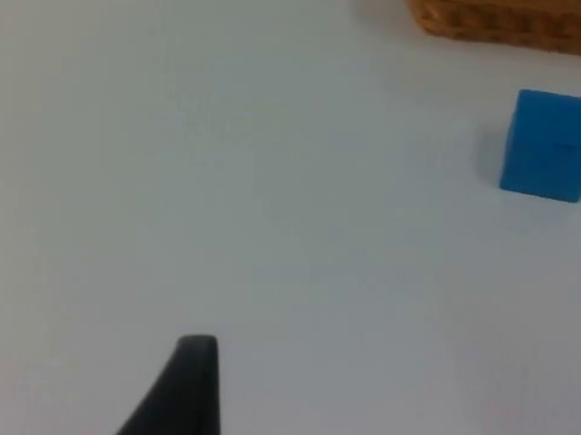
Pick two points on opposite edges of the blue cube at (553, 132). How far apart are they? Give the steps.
Actual span ≈ 6.6 cm
Opposite edges: (542, 196), (561, 95)
Apparent span = √((561 − 542)² + (196 − 95)²) = 103 px
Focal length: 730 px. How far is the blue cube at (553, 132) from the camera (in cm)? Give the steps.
Distance from the camera = focal length × actual span / apparent span = 730 × 6.6 / 103 = 46.8 cm
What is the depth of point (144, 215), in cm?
50.2
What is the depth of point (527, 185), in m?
0.482
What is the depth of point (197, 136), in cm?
54.7
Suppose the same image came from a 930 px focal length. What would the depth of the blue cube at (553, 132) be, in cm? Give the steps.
Distance from the camera = focal length × actual span / apparent span = 930 × 6.6 / 103 = 59.6 cm
